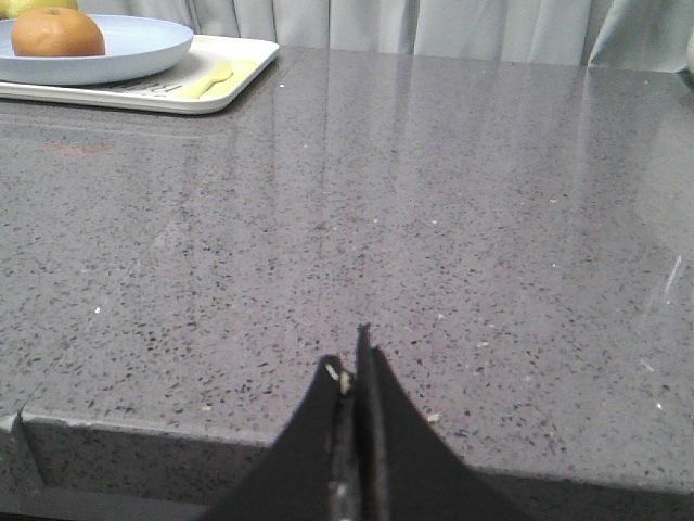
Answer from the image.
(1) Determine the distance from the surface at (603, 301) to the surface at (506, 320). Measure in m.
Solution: That's roughly 0.054 m.
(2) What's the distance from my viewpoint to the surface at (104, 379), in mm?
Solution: 196 mm from the camera.
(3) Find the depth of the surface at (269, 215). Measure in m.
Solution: 0.309 m, roughly.
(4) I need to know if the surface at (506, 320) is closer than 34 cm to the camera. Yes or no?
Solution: yes
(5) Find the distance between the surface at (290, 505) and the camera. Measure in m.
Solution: Depth: 0.064 m.
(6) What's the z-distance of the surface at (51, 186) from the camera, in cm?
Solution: Somewhere near 32.4 cm.
